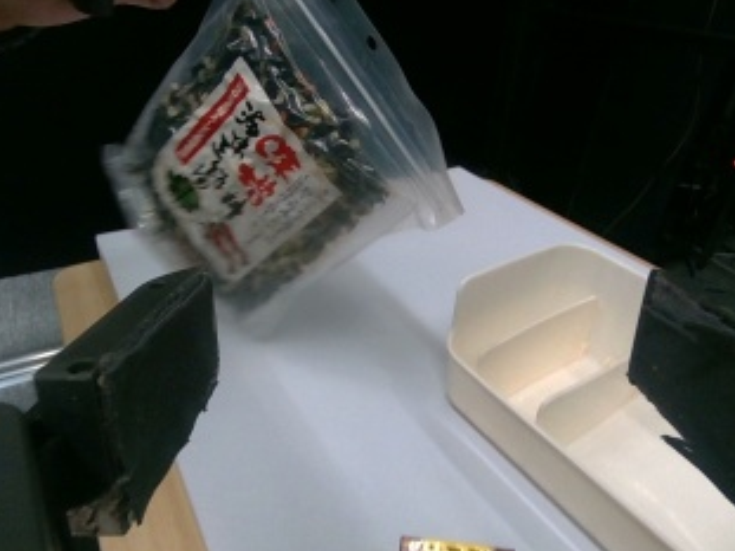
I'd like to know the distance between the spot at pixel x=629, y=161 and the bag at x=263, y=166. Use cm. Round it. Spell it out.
one hundred forty-seven centimetres
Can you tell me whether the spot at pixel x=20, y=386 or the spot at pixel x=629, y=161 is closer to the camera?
the spot at pixel x=20, y=386
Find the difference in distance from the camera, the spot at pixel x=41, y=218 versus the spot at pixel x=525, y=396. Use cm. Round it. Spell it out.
eighty-nine centimetres
